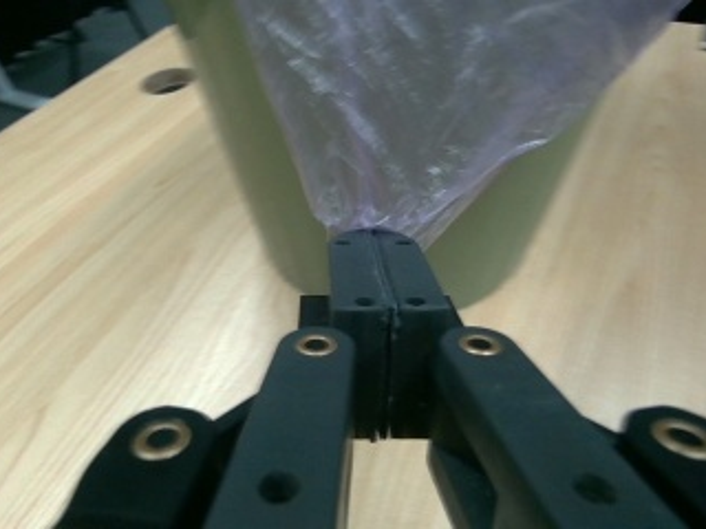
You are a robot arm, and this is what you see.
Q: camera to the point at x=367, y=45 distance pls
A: 4.3 in.
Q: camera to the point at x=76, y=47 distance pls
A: 70.4 in.
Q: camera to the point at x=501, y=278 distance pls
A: 9.9 in.
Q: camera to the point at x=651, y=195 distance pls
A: 11.8 in.
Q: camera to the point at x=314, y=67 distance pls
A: 4.4 in.
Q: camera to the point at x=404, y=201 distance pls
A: 5.0 in.
